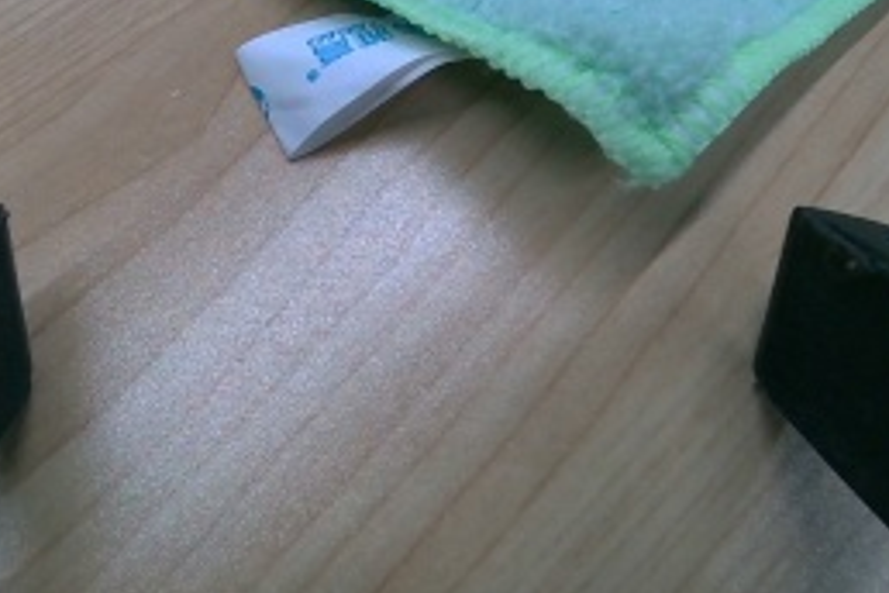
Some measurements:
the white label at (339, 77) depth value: 10.8 cm.
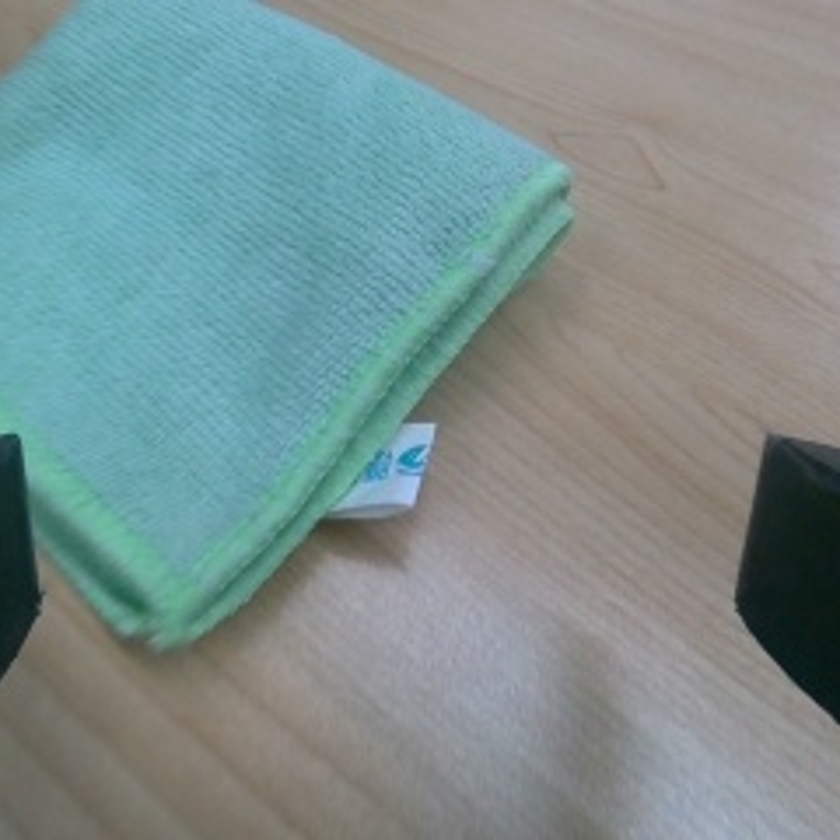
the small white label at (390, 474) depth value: 14.0 cm.
